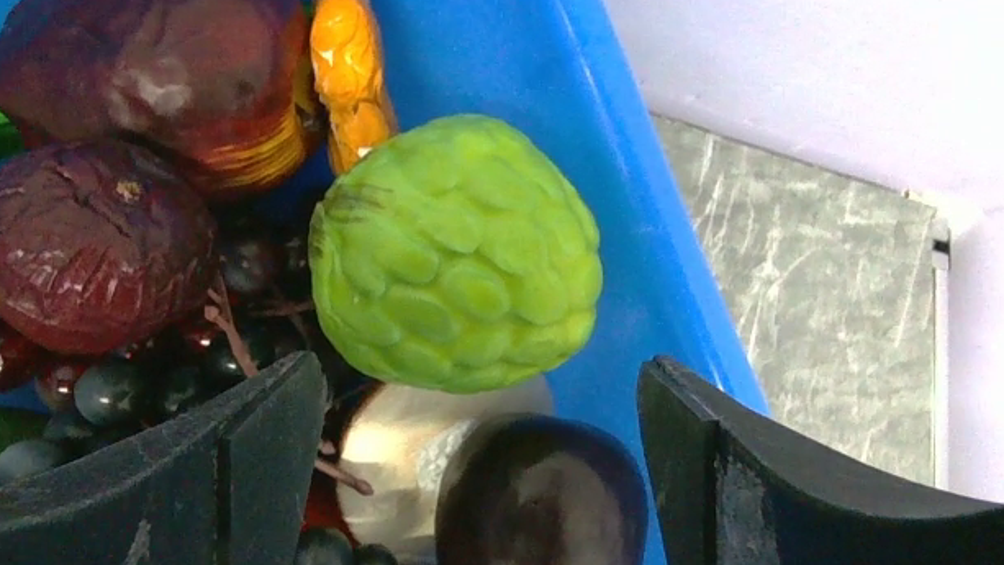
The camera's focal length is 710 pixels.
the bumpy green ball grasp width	7 cm
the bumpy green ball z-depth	16 cm
